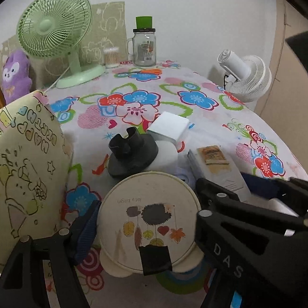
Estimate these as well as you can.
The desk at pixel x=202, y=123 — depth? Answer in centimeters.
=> 21.5 cm
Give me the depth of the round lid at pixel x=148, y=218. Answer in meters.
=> 0.088 m
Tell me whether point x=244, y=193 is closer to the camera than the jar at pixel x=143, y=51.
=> yes
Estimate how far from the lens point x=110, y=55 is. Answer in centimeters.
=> 40.4 cm
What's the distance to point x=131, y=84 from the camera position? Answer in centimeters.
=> 31.3 cm
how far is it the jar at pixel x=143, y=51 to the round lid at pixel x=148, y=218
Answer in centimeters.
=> 48.0 cm
